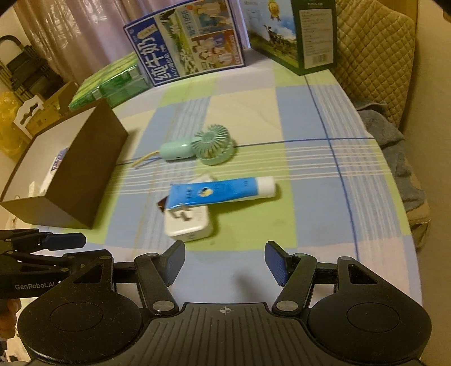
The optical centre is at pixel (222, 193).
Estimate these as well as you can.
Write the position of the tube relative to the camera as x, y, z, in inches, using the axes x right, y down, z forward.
(1.8, -0.4, 10.4)
